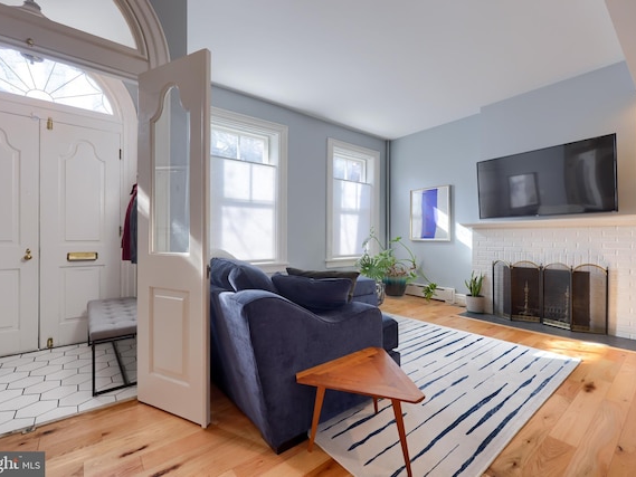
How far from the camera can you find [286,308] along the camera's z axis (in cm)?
147

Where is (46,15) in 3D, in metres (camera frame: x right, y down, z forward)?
(-1.54, -1.27, 1.79)

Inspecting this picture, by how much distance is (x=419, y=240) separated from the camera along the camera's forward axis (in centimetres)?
511

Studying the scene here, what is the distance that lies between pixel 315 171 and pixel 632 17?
3.38 meters

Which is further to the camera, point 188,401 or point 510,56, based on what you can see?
point 510,56

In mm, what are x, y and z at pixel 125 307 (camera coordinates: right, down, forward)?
(-1627, 588, 2646)

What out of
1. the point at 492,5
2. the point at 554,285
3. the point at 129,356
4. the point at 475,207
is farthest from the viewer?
the point at 475,207

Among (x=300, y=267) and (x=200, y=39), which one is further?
(x=300, y=267)

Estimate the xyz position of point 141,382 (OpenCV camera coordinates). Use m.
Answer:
(-1.10, 0.90, 1.95)

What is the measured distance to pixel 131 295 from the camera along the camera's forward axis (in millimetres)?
3216

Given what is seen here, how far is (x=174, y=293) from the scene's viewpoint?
70.4 inches

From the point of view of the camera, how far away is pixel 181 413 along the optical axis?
178 cm

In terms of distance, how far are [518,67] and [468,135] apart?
4.37ft

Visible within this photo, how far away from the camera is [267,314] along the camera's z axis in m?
1.41

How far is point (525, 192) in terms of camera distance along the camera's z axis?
3.62 metres

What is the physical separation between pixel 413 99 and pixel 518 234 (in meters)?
2.15

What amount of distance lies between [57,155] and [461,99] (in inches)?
176

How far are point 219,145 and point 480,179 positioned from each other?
11.2 ft

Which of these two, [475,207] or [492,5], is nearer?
[492,5]

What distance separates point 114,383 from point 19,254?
1515mm

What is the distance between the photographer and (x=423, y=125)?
4.86 meters

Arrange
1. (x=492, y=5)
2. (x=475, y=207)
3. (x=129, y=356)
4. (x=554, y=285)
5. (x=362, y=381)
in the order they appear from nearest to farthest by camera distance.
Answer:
(x=362, y=381), (x=492, y=5), (x=129, y=356), (x=554, y=285), (x=475, y=207)

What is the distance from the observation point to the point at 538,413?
1.79 m
